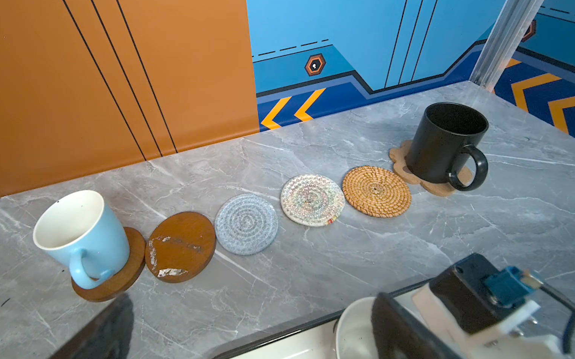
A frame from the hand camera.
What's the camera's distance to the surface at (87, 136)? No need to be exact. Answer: 46 cm
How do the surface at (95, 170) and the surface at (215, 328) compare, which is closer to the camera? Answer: the surface at (215, 328)
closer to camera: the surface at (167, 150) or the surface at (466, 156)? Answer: the surface at (466, 156)
